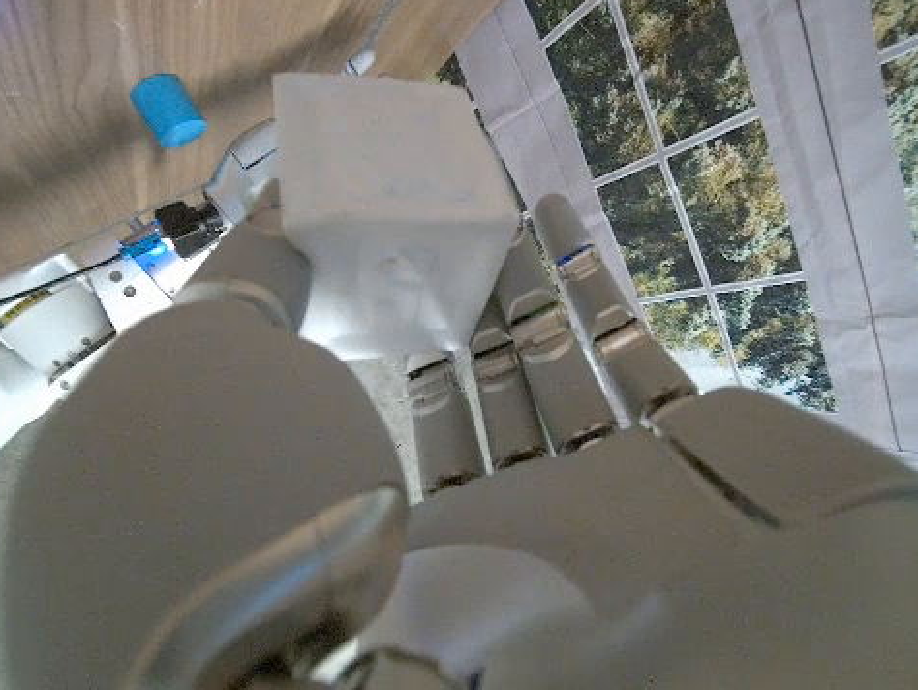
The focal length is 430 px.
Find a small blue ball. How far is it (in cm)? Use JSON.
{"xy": [167, 109], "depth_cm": 33.6}
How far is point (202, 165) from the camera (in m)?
0.532
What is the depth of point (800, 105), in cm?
46.2
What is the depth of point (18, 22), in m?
0.224
